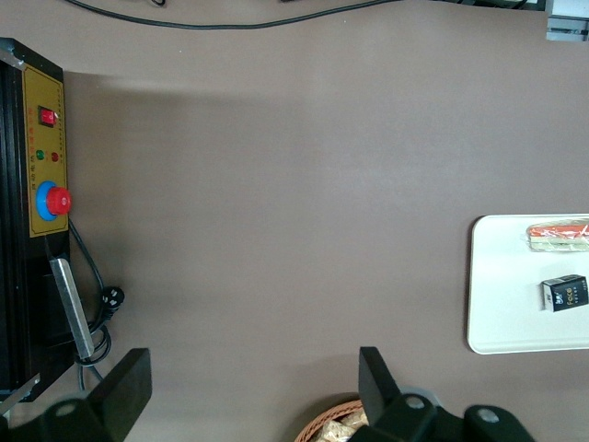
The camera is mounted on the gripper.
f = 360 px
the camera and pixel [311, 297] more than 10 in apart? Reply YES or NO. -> YES
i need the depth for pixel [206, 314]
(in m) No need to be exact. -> The camera is 0.60 m from pixel [206, 314].
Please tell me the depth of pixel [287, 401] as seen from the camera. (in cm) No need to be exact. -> Looks like 64 cm.
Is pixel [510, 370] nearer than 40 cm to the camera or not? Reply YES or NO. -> NO
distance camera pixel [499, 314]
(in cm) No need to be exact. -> Approximately 66 cm.
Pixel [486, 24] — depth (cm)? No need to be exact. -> It's about 60 cm away.
